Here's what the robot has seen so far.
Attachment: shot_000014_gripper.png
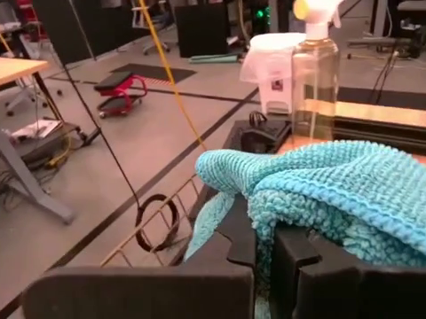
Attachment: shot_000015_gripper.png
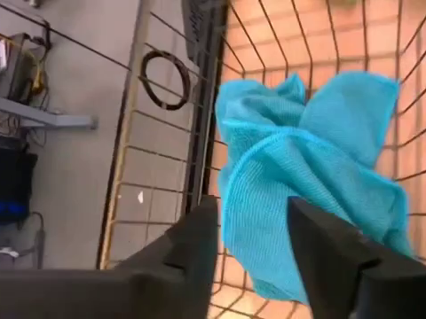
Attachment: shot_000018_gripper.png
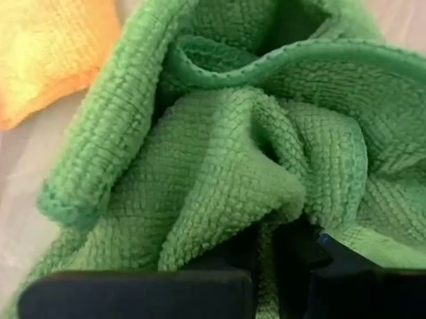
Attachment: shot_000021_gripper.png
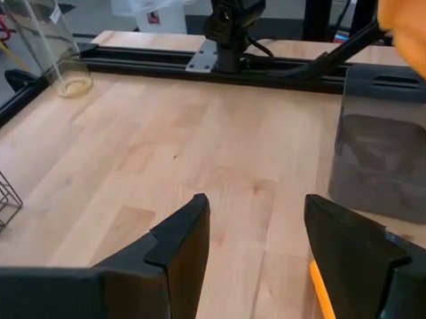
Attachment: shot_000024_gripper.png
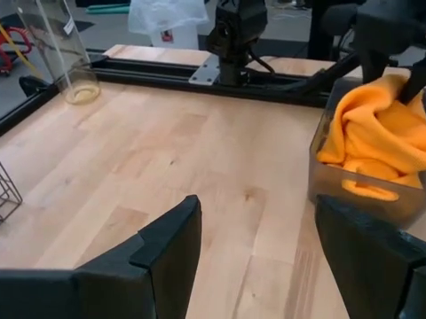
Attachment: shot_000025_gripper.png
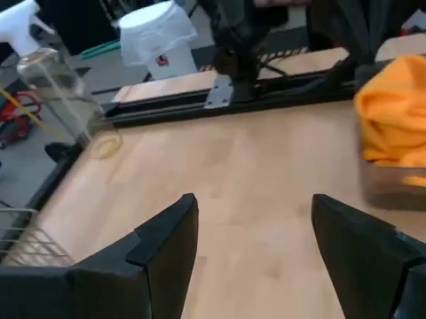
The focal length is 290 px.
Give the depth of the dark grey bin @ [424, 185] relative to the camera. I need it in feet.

0.9 ft.

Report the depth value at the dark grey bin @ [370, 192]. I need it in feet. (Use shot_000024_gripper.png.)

0.9 ft.

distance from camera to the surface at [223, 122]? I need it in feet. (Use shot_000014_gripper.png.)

8.3 ft.

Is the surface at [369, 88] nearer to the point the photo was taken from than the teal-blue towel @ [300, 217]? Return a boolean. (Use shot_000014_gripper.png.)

False

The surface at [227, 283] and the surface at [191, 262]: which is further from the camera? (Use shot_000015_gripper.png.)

The surface at [227, 283].

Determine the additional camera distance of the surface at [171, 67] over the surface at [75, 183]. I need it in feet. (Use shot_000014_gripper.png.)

6.4 ft.

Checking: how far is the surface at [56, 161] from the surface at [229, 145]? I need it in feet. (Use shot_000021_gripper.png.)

0.9 ft.

